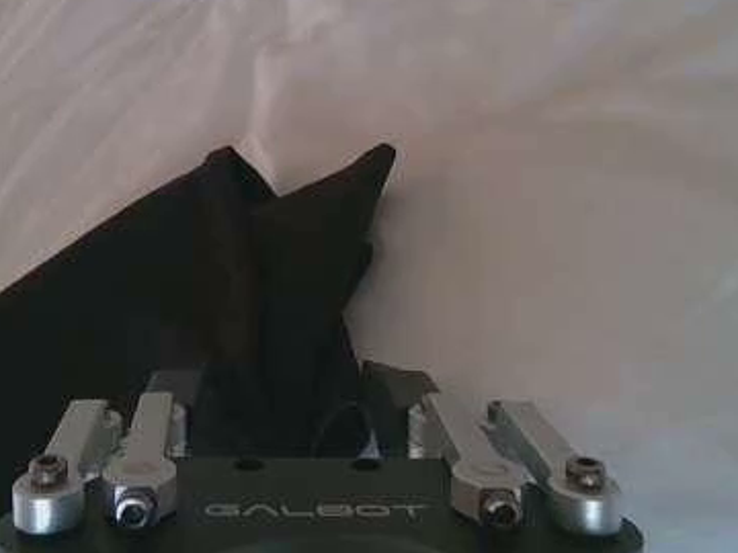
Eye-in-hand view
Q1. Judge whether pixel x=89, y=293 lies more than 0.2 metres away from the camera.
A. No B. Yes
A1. B

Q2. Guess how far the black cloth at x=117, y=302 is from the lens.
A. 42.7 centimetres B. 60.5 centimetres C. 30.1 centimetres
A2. C

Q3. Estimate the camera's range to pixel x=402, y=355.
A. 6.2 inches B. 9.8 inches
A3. B

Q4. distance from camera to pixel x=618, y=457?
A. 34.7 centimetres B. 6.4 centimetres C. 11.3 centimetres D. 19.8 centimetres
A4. D

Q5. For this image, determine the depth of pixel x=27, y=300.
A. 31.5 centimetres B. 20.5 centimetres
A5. A

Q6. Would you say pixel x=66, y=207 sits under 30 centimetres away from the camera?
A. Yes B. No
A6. B

